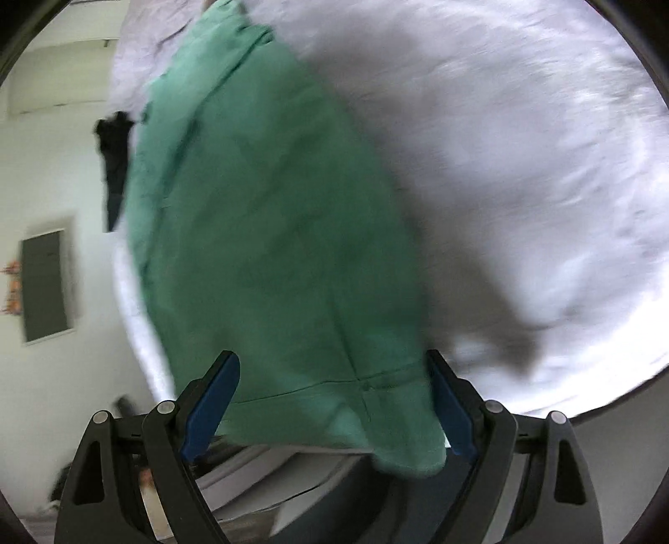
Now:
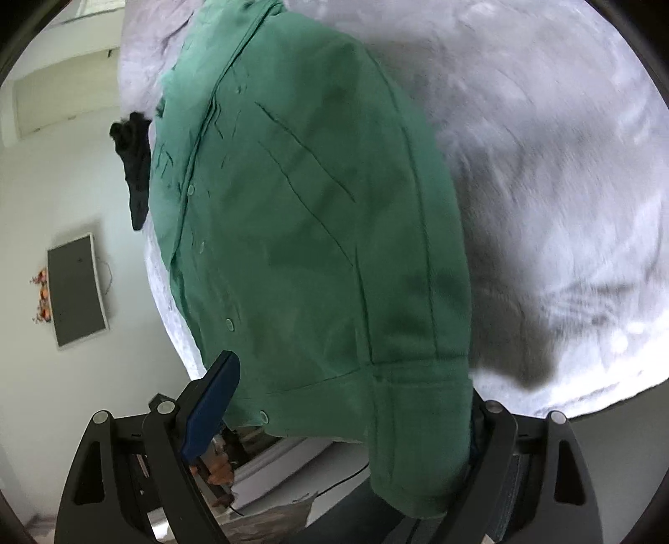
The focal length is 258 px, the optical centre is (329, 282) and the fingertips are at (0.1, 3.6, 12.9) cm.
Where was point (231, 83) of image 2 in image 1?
[215, 105]
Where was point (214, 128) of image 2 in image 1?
[194, 146]
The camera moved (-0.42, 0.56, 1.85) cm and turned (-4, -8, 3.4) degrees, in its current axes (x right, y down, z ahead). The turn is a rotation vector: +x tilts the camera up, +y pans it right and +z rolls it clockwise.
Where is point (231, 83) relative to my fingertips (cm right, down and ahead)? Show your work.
Same point in image 1: (215, 105)
Lens distortion: too large to triangulate
Depth: about 17.4 cm
Right of the camera: about -9.2 cm
Down from the camera: about -18.6 cm
Offset = (right, down, depth) - fingertips = (-9.2, -18.6, 17.4) - (0.1, 3.6, 12.9) = (-9.3, -22.2, 4.5) cm
If I closed now, would that point be between the fingertips? no
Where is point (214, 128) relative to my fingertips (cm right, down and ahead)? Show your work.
Same point in image 1: (194, 146)
Lens distortion: too large to triangulate
Depth: about 21.9 cm
Right of the camera: about -12.3 cm
Down from the camera: about -16.4 cm
Offset = (right, down, depth) - fingertips = (-12.3, -16.4, 21.9) - (0.1, 3.6, 12.9) = (-12.4, -20.0, 9.0) cm
If I closed now, would that point be between the fingertips? no
